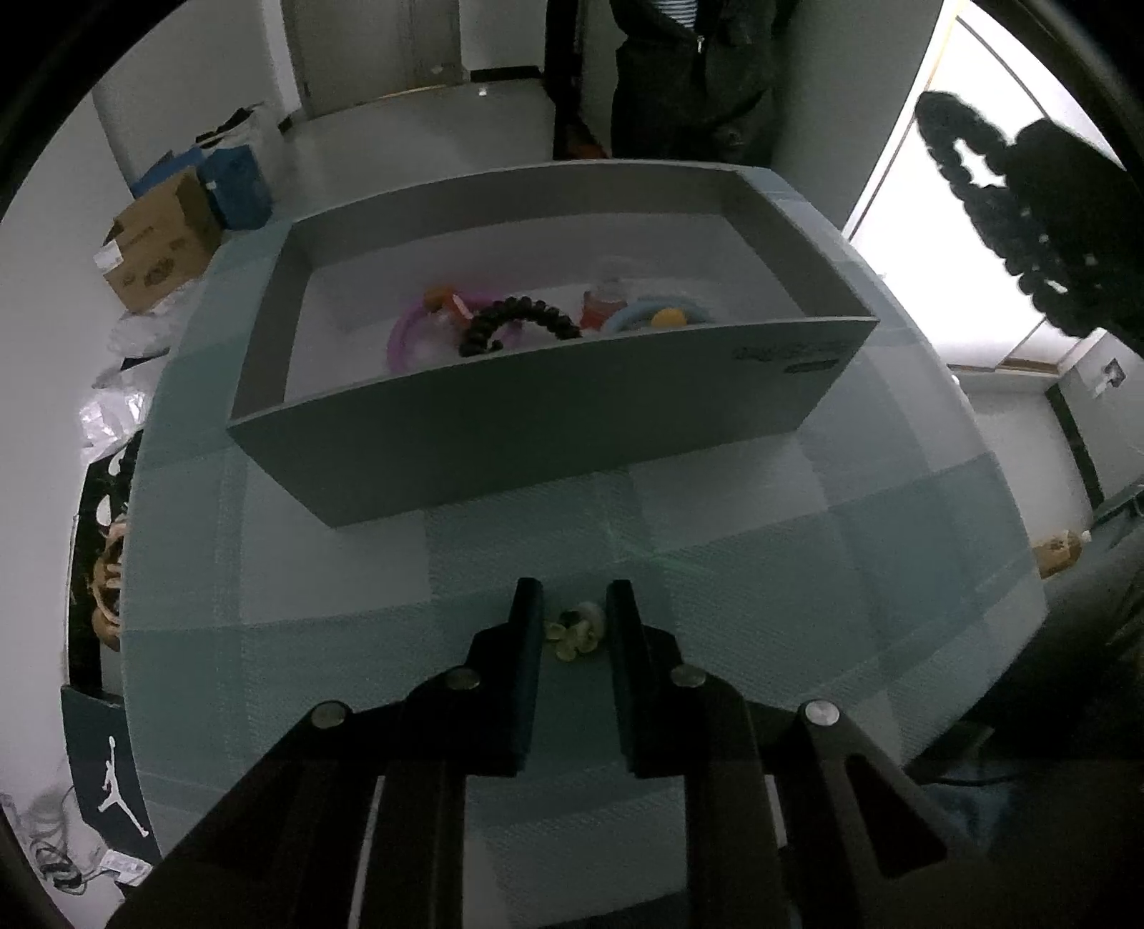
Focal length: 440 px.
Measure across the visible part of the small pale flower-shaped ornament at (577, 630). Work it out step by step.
Physical size ~ 1.4 cm
Endpoints: (567, 611), (589, 653)
Apparent size = sqrt((589 - 567)**2 + (653 - 611)**2) = 47 px
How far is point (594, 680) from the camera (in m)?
0.118
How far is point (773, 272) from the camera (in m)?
0.144
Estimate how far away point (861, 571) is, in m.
0.134
